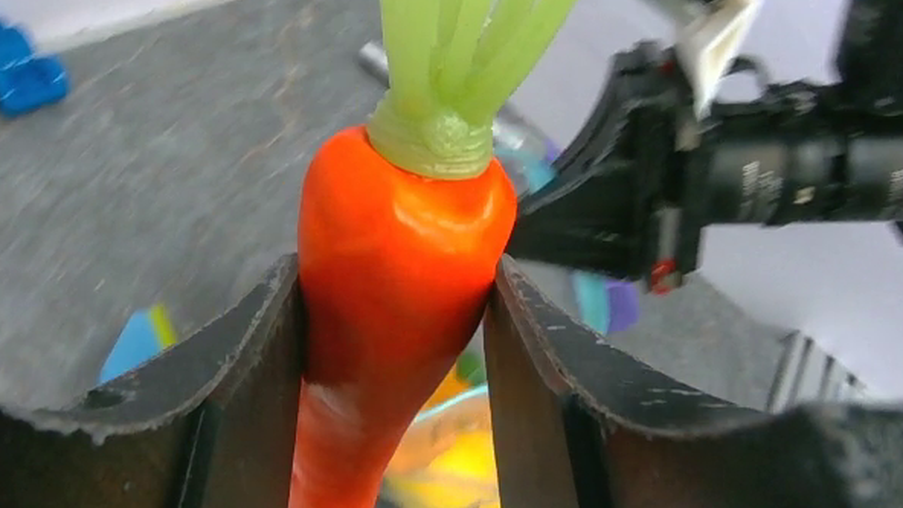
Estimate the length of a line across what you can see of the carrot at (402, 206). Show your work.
Physical span ≈ 3.9 cm
Endpoints: (304, 183), (510, 232)
Span in pixels = √((510 - 304)² + (232 - 183)²) = 212 px
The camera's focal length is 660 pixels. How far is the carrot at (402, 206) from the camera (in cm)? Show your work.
Depth = focal length × physical span / span in pixels = 660 × 3.9 / 212 = 12.1 cm
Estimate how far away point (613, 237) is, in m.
0.316
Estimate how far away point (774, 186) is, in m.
0.275
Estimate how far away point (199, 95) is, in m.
0.623
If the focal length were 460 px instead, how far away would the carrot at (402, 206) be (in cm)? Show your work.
Depth = focal length × physical span / span in pixels = 460 × 3.9 / 212 = 8.5 cm
